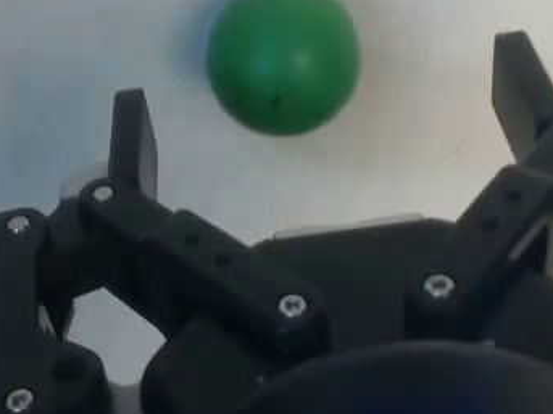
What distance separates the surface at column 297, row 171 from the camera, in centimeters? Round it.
33 centimeters
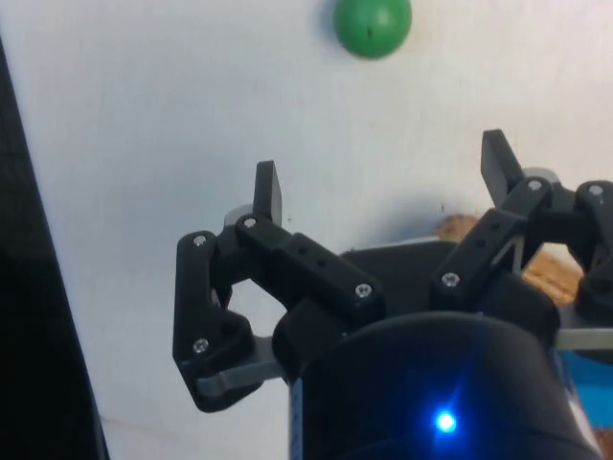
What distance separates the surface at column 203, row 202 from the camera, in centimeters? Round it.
43 centimeters
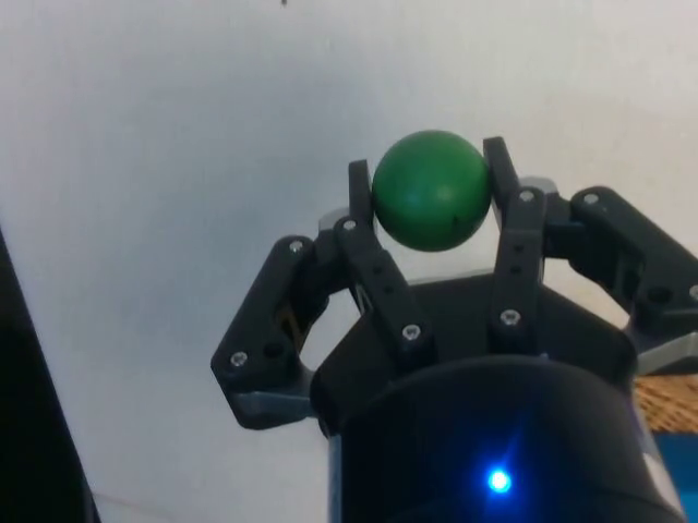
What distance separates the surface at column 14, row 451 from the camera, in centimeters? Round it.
55 centimeters
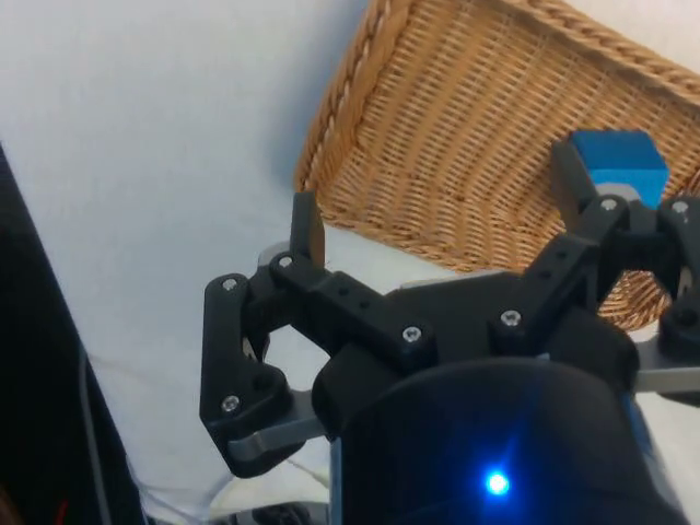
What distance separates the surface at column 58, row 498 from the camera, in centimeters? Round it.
116 centimeters
